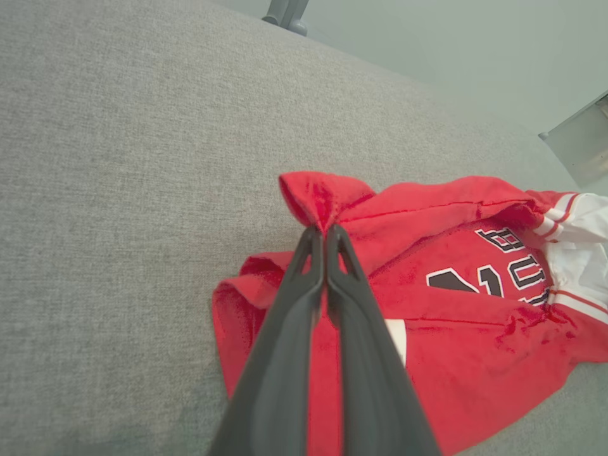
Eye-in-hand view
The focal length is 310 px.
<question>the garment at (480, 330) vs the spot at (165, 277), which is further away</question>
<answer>garment at (480, 330)</answer>
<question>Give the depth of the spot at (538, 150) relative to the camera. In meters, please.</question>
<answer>0.495</answer>
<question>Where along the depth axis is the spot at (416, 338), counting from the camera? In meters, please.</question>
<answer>0.195</answer>
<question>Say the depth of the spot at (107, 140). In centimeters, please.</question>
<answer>16.5</answer>
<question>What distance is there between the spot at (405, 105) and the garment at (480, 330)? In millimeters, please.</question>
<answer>243</answer>
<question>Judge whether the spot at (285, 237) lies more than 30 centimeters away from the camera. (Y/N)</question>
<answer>N</answer>
